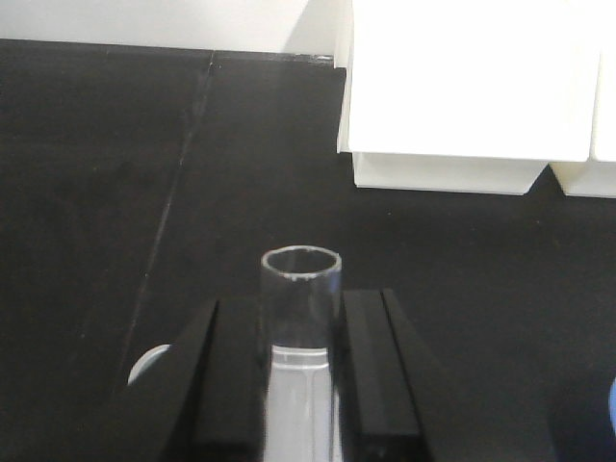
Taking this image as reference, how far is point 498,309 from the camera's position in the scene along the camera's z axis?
0.302m

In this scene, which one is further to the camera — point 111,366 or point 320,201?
point 320,201

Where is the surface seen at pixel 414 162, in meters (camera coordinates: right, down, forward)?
(0.084, -0.035, 0.342)

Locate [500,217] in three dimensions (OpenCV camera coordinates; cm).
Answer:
(15.3, 0.5, 36.1)

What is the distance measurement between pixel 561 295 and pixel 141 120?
36.0cm

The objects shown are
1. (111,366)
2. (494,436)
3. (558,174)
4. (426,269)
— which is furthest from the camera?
(558,174)

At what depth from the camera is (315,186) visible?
0.377 metres

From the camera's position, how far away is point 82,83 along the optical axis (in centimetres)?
46.9

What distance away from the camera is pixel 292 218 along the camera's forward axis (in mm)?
350

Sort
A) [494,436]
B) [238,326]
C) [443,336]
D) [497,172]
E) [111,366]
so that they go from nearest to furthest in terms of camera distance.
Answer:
[494,436] < [238,326] < [111,366] < [443,336] < [497,172]

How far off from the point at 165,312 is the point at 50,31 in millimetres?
385

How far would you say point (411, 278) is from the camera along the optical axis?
31.7 centimetres

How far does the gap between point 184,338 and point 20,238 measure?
0.949 feet

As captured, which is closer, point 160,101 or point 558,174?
point 558,174

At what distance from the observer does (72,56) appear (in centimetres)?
50.6

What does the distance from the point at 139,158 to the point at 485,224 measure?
0.912ft

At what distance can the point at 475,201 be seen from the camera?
37.2 centimetres

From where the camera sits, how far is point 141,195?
36.1 centimetres

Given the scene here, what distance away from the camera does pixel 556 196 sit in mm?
380

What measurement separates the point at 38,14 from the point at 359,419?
0.564m

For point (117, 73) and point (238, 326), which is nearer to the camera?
point (238, 326)

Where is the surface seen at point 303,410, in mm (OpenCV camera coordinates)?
(1, 44, 106)

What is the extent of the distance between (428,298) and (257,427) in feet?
0.825
